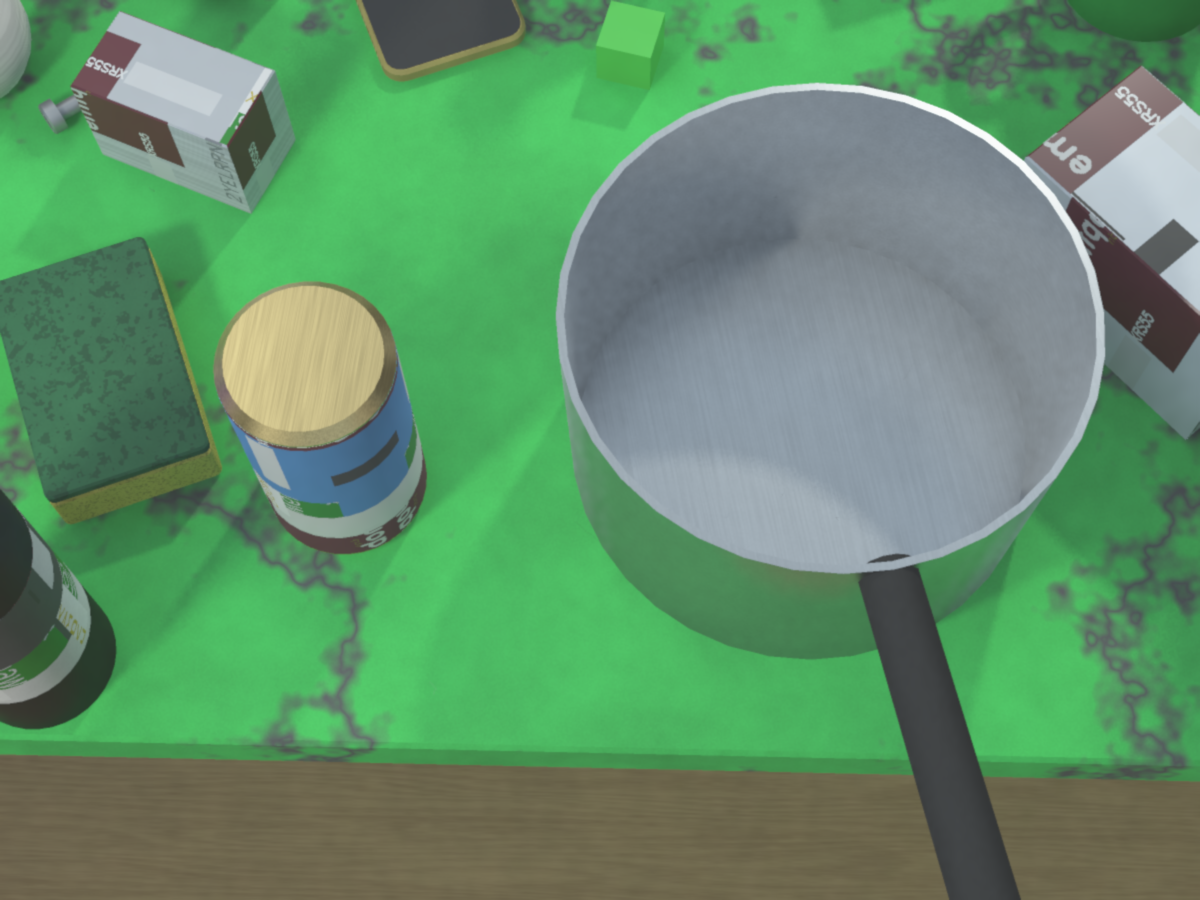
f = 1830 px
* **farther target (the can located at (323, 415), the block located at (630, 45)):** the block
* **camera-to-box located at (185, 111) distance:** 775 mm
* **camera-to-spot at (637, 329) distance:** 791 mm
* **est. distance the can located at (323, 415) to the block located at (630, 45):** 268 mm
* **the spot at (755, 113) vs the spot at (951, 94) nearer:** the spot at (755, 113)
* **camera depth of the sponge located at (104, 381):** 754 mm
* **the spot at (703, 479) depth estimate:** 764 mm
